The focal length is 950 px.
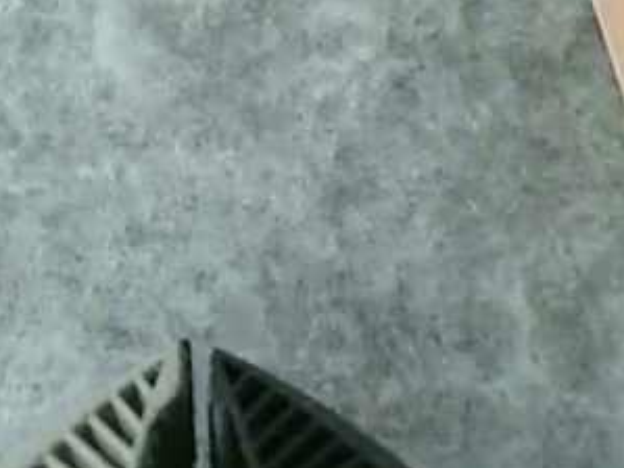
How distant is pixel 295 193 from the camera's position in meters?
0.16

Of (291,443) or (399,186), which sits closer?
(291,443)

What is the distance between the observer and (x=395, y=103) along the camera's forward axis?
16.1 centimetres

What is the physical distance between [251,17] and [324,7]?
0.01 metres

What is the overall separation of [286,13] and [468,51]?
1.24 inches

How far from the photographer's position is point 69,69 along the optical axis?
0.16 meters

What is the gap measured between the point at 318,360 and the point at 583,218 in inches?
1.92

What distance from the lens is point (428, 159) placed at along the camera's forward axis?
15.9cm

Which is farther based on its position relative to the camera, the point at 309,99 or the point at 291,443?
the point at 309,99

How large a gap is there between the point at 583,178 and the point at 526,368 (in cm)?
3.3

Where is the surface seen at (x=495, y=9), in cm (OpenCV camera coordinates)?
(3.1, -3.8, 16.5)

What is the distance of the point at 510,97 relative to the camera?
6.34 inches

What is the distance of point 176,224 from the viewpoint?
0.511 ft

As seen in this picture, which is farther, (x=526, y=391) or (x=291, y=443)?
(x=526, y=391)

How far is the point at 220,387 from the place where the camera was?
12.3 cm

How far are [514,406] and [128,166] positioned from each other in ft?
0.24

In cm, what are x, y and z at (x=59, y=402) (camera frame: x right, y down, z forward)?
(-4.0, 2.7, 14.9)

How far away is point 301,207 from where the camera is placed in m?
0.16

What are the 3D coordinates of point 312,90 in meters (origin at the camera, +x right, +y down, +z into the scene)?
(0.000, -0.024, 0.161)

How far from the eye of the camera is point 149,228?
0.15 meters
